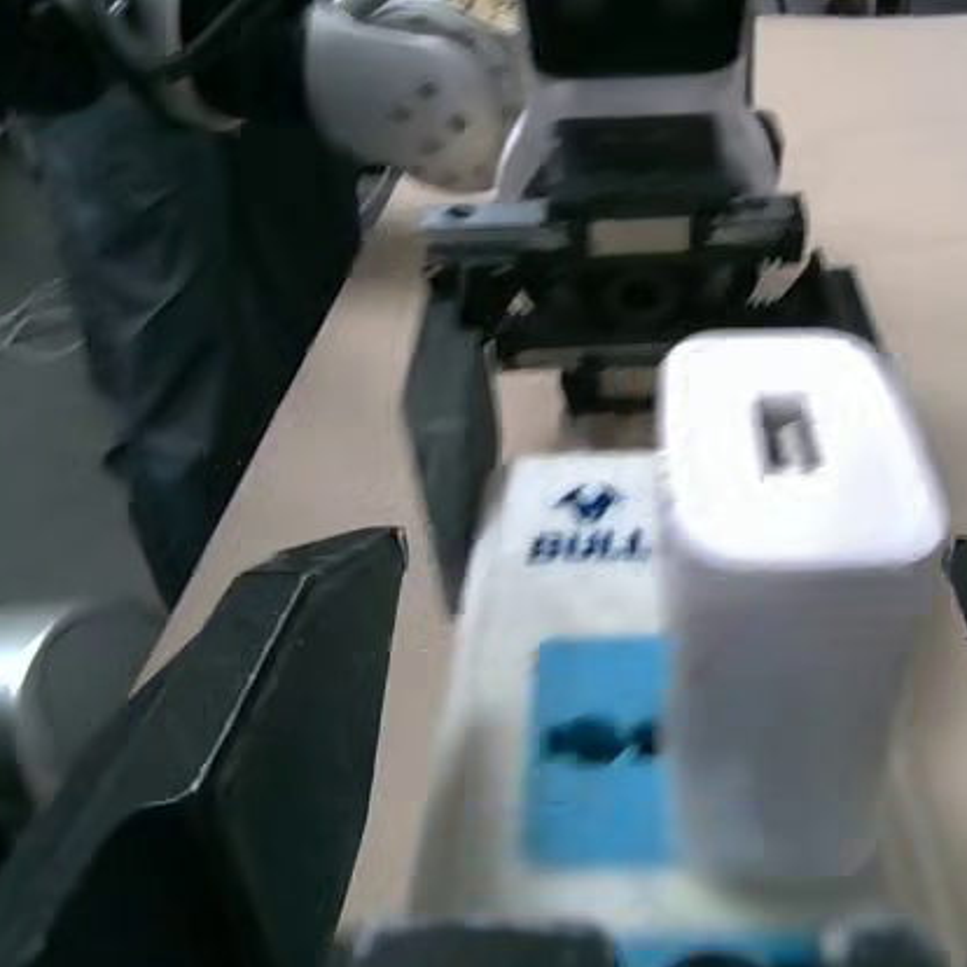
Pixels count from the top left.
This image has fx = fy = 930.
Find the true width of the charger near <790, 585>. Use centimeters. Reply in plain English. Roughly 2.4 centimeters.
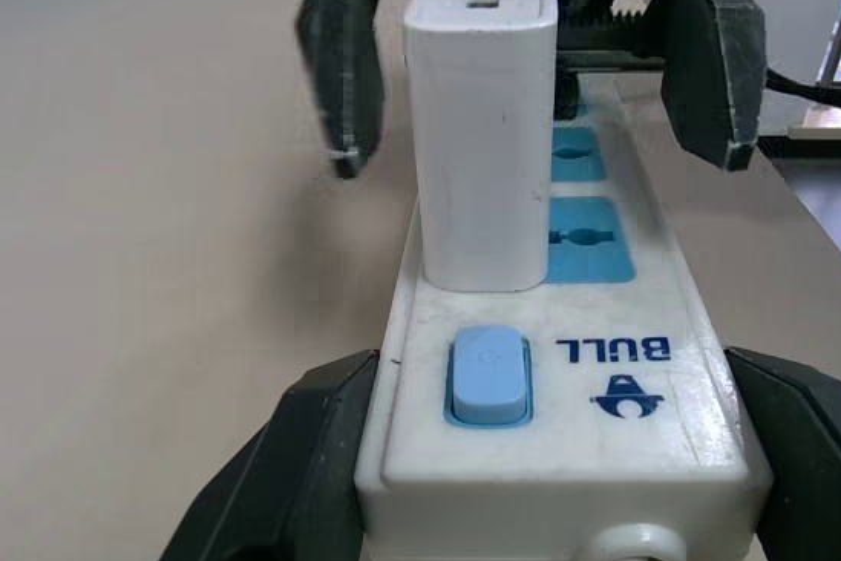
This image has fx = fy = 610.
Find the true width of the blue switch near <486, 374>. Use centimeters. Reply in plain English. Roughly 1.2 centimeters.
